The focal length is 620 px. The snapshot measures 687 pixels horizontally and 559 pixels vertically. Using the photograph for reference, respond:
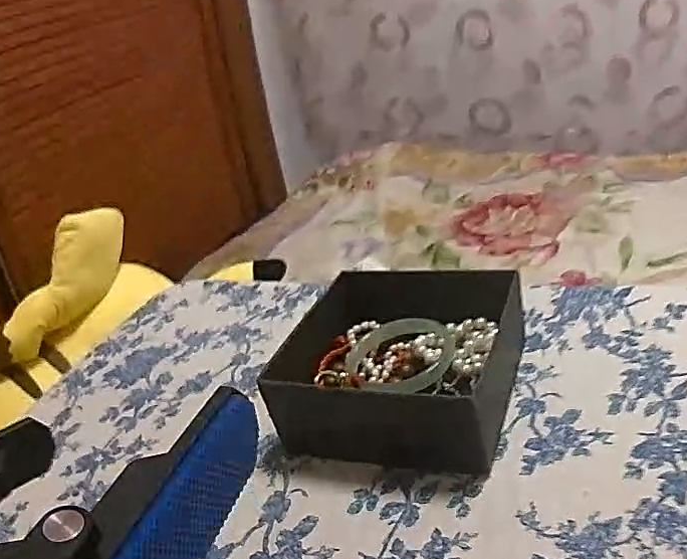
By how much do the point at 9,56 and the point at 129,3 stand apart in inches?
12.91

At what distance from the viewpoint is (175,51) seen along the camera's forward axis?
127.3 cm

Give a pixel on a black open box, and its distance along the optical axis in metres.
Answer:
(392, 400), 0.311 metres

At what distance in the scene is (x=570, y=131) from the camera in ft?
6.743

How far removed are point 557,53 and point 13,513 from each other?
206.5cm

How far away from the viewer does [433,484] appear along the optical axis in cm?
32.3

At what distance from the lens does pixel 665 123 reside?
1.891 m

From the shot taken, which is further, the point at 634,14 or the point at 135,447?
the point at 634,14

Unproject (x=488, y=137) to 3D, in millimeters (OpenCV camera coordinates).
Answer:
(528, -525, 2198)

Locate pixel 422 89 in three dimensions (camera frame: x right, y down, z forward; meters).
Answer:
(0.278, -0.701, 2.216)

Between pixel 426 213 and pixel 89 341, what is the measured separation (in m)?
0.807

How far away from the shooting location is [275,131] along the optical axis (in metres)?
2.587

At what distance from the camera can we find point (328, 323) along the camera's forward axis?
0.423 metres

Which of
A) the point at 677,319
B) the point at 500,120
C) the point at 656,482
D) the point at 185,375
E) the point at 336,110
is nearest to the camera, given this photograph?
the point at 656,482

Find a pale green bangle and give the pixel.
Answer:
(399,331)

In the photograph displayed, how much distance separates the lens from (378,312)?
441mm

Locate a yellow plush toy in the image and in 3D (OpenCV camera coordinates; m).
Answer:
(70,300), at (-0.356, 0.032, 0.746)

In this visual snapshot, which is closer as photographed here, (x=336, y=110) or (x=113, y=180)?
(x=113, y=180)

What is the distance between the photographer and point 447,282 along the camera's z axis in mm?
410

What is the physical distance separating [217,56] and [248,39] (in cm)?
93.6
